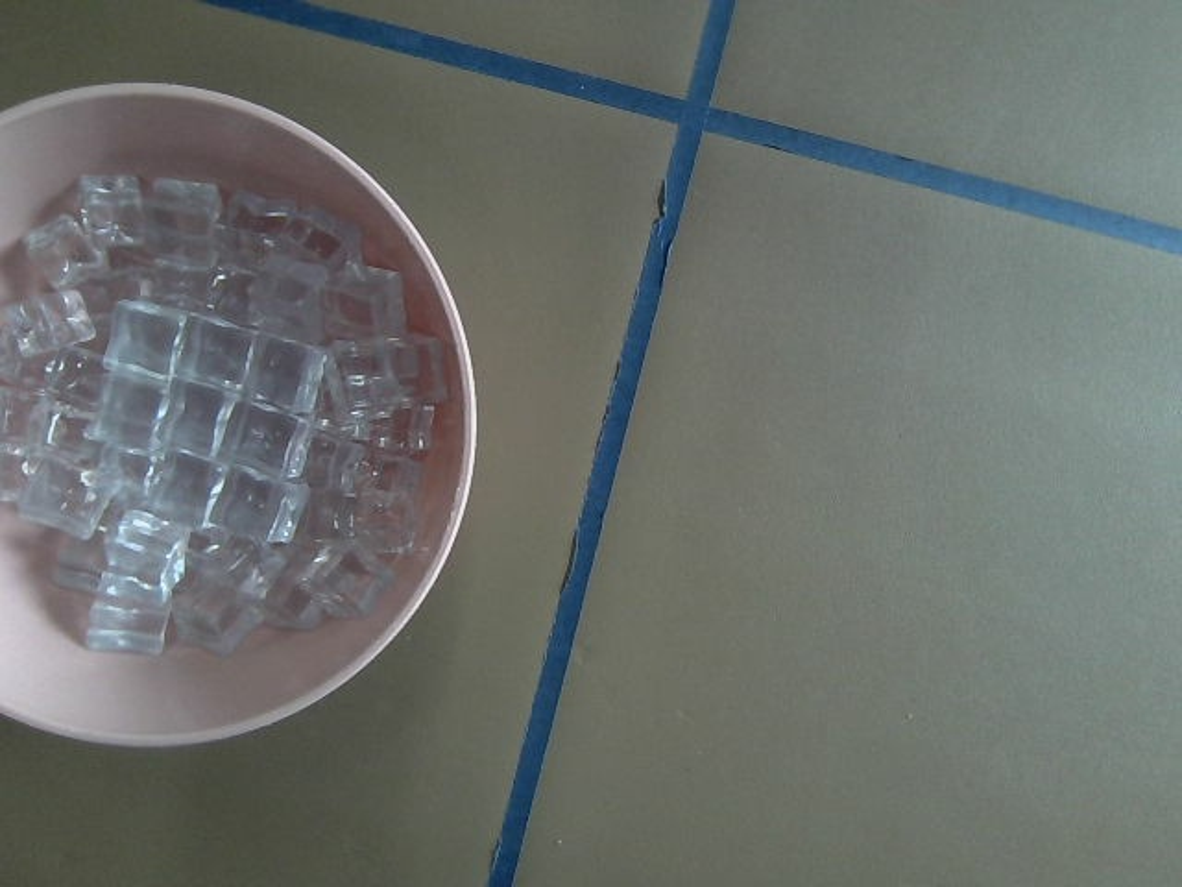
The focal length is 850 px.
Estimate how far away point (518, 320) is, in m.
0.352
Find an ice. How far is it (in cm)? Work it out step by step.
Pixel: (60, 248)
Edges: (42, 227), (82, 277)
Span in the image = √((82 - 42)² + (277 - 227)²) = 64 px
Actual span ≈ 2.1 cm
Distance from the camera = focal length × actual span / span in the image = 850 × 2.1 / 64 = 27.9 cm
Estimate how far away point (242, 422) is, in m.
0.300
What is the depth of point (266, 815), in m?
0.358
